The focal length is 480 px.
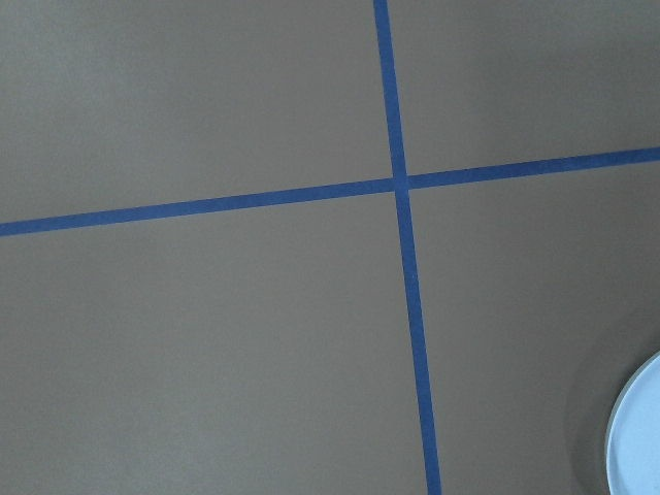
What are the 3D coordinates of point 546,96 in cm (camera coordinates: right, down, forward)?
(15.1, -10.7, 33.4)

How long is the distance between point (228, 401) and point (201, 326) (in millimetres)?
59

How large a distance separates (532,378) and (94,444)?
329 millimetres

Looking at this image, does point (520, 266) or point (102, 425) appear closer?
point (520, 266)

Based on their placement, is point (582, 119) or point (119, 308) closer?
point (582, 119)

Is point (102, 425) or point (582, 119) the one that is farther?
point (102, 425)

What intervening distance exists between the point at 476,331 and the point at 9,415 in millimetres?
359

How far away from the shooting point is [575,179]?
13.16 inches

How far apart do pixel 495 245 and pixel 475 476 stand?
167 mm

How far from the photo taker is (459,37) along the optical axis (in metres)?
0.336

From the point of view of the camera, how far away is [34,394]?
364 mm

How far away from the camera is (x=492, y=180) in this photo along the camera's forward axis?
338 millimetres

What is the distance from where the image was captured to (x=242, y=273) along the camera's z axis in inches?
13.81

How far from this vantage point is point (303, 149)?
0.345m

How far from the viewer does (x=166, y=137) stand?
0.351 metres

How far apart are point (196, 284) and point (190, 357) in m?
0.055

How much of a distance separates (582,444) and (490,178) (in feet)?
0.656

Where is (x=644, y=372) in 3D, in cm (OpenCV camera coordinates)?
(20.5, 8.1, 31.2)

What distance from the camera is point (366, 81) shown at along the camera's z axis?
0.341m

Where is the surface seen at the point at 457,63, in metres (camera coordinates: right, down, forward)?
(0.090, -0.131, 0.337)

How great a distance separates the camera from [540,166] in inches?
13.22
